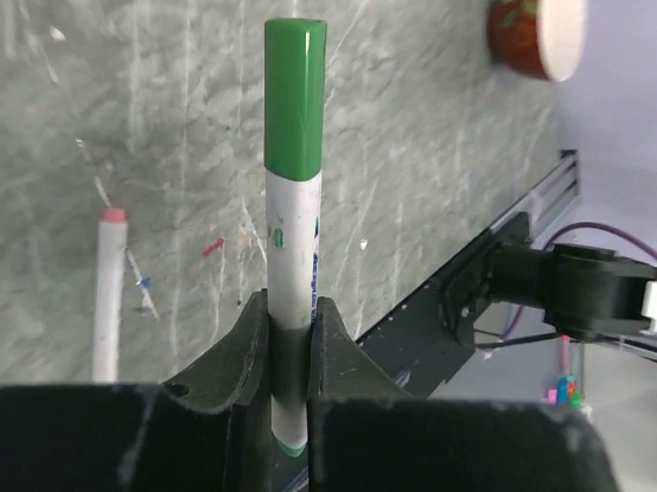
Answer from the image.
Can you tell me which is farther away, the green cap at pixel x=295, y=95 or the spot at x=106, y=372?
The spot at x=106, y=372

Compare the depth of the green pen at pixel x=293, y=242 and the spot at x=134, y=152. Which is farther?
The spot at x=134, y=152

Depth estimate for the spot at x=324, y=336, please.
11 cm

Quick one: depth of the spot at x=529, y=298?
48 cm

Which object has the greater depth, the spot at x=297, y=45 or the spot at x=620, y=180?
The spot at x=620, y=180

